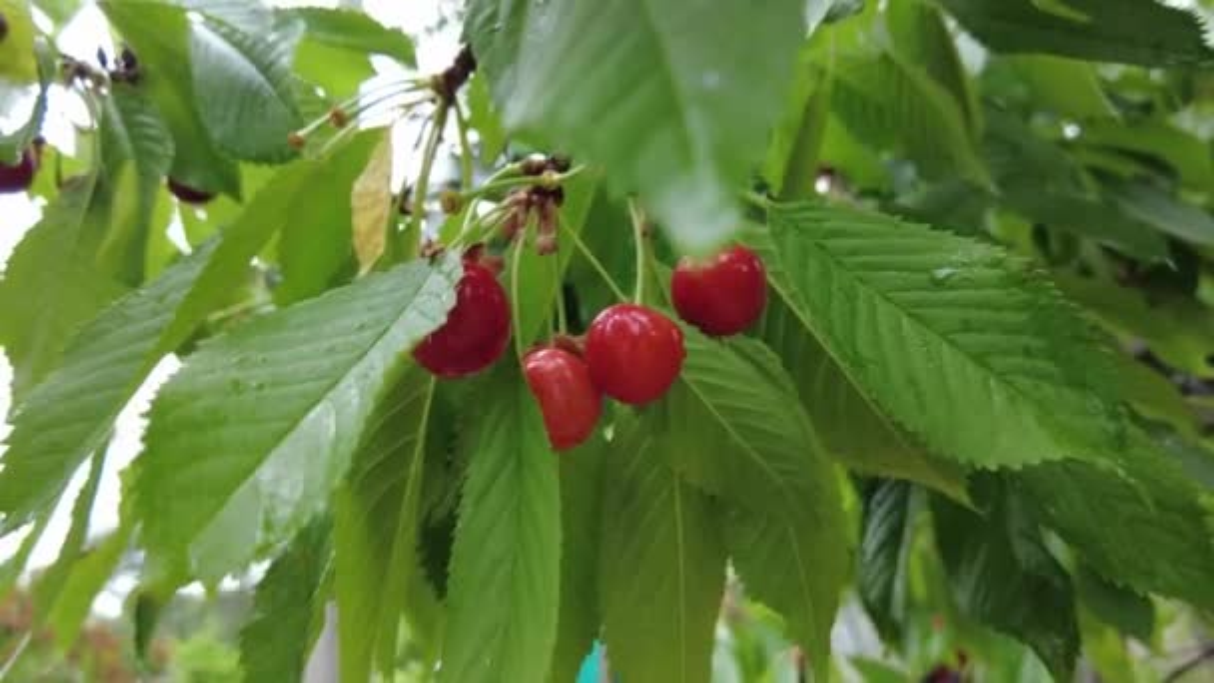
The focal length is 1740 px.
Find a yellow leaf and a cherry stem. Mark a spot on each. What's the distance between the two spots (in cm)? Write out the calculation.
Yellow leaf: pixel (372, 206), depth ≈ 36.9 cm
Cherry stem: pixel (426, 178), depth ≈ 37.6 cm
Offset across the image ≈ 1.3 cm
Depth offset = 37.6 - 36.9 = 0.7 cm
Total distance = sqrt(offset across the image^2 + depth offset^2) = sqrt(1.3^2 + 0.7^2) = 1.5 cm
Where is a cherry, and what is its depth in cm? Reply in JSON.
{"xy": [470, 328], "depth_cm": 33.5}
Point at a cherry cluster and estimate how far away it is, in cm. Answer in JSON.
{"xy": [609, 342], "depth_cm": 34.1}
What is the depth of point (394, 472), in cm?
35.4
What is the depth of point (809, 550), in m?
0.367
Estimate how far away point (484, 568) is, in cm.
32.8
